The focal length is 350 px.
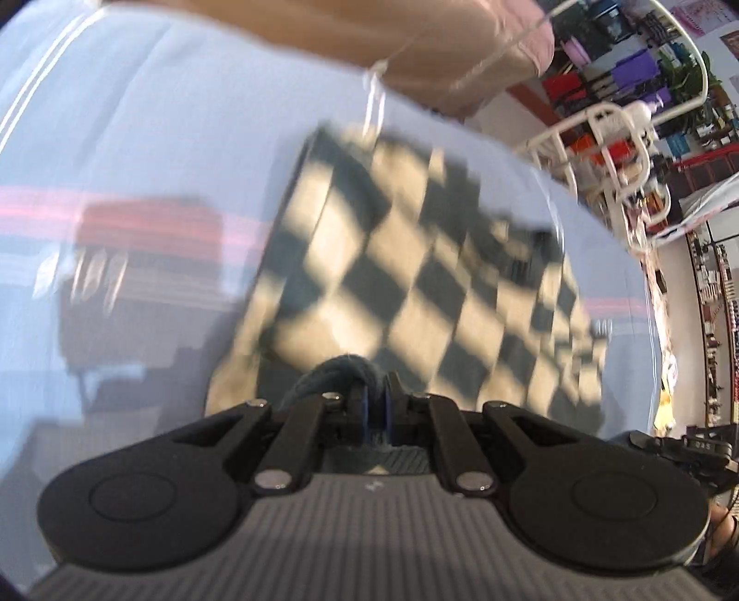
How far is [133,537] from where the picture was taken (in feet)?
0.114

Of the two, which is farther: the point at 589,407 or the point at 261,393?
the point at 589,407

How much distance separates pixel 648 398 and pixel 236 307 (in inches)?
25.98

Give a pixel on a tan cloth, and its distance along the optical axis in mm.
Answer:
[439,51], 738 mm

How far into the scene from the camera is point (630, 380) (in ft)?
1.390

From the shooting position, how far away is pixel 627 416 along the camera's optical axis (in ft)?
1.344

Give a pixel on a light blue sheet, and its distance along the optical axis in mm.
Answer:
(162, 162), 158 mm

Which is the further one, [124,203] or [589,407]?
[589,407]

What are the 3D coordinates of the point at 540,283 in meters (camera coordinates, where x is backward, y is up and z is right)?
(-0.316, 0.013, 0.170)

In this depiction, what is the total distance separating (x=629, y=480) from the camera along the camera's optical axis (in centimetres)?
4.8

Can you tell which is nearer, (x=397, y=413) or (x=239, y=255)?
(x=397, y=413)

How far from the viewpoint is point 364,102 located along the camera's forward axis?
0.248m

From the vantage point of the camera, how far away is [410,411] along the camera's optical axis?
0.102m

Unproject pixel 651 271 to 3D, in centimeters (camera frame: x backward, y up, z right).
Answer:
(-198.5, 19.6, 217.1)

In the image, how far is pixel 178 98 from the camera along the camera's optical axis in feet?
0.539

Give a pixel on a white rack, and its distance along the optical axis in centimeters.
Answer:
[610, 134], 77.3 centimeters

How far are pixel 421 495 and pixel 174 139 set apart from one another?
0.212m

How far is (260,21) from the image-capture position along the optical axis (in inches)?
23.88

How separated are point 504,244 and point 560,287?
0.339 feet

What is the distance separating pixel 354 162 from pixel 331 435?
0.180 metres
